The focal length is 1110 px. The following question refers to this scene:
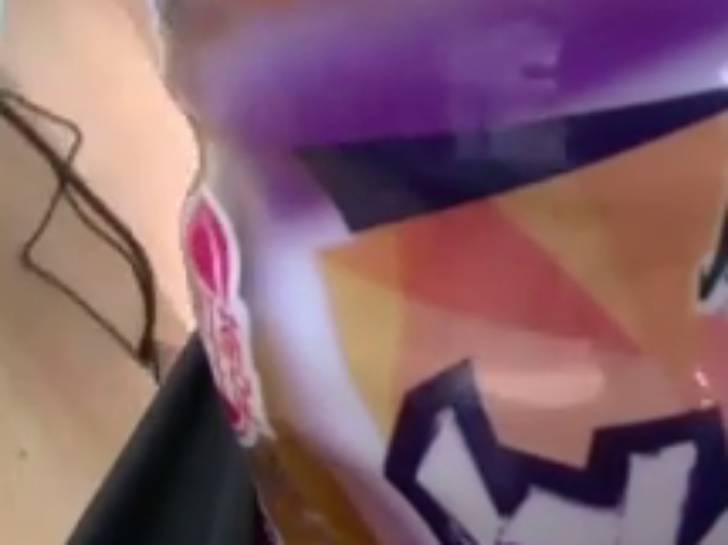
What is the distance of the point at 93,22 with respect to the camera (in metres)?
0.565

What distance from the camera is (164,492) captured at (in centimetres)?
9.3

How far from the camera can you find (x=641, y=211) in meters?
0.061

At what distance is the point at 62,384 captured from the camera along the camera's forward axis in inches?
15.31

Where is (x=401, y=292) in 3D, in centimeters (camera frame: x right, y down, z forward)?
(0.2, 0.1, 6.5)

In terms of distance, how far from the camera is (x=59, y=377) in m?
0.392

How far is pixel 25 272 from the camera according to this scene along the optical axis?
431 millimetres

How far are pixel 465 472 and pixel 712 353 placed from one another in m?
0.017

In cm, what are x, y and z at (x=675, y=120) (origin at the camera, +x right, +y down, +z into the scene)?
(1.7, -0.8, 5.8)

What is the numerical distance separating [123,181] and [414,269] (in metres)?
0.486

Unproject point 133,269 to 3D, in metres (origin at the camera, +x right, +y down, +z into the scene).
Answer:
(-0.098, 0.000, 0.487)

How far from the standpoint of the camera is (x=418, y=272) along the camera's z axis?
64 mm

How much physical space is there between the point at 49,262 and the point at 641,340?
40.8cm

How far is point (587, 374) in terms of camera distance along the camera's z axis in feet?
0.215

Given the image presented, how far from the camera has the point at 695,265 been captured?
0.062 m

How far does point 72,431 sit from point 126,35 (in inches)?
9.99

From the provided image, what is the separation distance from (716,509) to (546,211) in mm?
24
